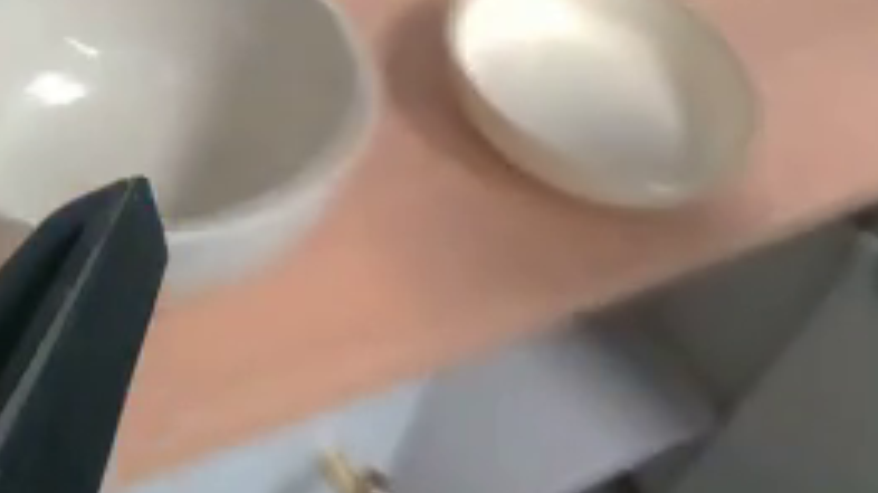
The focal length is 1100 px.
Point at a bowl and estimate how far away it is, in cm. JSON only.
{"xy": [601, 75], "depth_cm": 49.5}
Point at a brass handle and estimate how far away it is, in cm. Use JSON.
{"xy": [363, 484], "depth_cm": 44.9}
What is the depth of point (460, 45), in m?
0.447
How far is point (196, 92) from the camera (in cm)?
39.7
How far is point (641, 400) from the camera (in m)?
0.860
